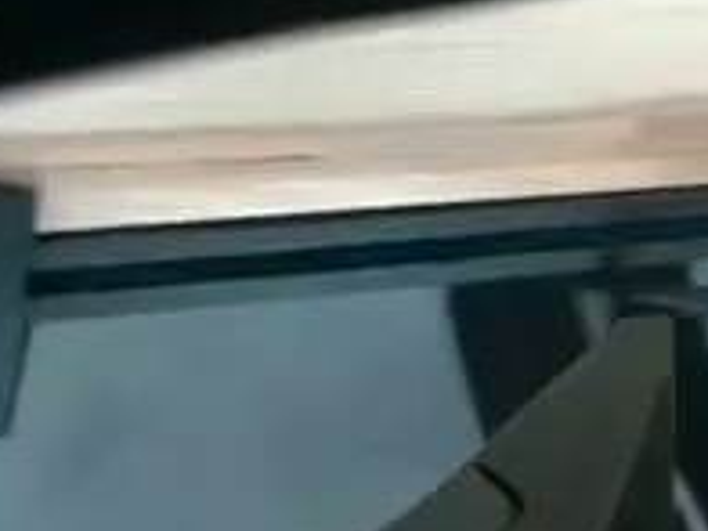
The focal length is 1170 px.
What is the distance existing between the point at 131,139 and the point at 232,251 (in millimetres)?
32

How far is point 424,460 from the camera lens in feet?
0.986

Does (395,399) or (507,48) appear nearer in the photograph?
(507,48)

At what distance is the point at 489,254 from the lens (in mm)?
265

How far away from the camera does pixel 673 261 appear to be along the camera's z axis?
0.885 feet

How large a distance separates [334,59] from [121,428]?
0.328ft

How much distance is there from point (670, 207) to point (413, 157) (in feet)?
0.199

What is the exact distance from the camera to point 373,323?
0.275m

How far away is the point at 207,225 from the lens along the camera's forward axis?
0.257 metres

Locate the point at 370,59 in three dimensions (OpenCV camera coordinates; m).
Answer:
(0.004, -0.041, 0.238)

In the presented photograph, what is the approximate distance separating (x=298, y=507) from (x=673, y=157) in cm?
12.6

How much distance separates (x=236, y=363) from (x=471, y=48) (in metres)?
0.090

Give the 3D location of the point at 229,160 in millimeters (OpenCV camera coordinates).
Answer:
(-23, -21, 249)

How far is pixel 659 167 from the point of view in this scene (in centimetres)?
25.7

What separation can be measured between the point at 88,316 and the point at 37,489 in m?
0.049

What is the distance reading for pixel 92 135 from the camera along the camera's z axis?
9.55 inches

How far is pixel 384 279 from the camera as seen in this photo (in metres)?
0.268

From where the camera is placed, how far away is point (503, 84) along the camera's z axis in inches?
9.57

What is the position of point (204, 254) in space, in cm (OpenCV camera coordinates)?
(-2.9, -0.3, 26.1)
